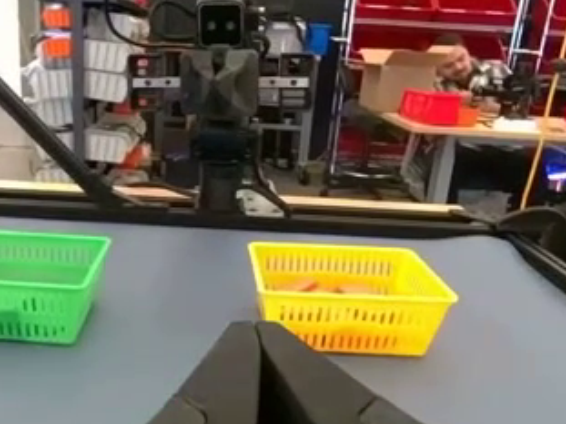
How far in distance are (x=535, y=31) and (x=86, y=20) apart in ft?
10.639

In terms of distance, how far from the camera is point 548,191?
12.301ft

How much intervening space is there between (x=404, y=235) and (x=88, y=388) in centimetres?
48.4

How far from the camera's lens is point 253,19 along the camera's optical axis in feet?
1.997

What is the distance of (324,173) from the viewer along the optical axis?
400.4 centimetres

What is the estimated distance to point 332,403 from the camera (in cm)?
7.2

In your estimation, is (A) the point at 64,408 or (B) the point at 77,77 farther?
(B) the point at 77,77

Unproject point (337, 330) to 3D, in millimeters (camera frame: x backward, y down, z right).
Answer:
(-456, 90, 40)

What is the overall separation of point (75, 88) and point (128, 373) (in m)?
2.550

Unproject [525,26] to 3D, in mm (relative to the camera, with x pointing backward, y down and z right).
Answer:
(-4497, -1294, 1665)

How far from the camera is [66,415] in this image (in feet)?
1.156

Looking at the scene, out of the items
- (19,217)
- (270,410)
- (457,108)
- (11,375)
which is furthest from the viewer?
(457,108)

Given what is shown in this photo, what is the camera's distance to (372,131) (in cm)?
403.1

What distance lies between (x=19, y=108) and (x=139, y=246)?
226 mm

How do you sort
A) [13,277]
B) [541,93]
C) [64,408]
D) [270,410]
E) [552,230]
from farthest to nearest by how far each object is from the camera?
[541,93] → [552,230] → [13,277] → [64,408] → [270,410]

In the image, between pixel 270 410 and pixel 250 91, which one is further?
pixel 250 91

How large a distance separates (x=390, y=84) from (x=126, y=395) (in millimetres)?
2603

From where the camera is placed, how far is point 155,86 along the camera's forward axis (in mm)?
590

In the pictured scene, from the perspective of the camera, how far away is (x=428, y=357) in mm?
484

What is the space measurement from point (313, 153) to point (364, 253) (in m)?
3.747

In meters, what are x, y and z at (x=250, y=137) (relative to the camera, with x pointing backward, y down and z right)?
(-0.729, -0.091, -0.042)

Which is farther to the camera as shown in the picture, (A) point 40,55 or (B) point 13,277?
(A) point 40,55

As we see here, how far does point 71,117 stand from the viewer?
9.084ft
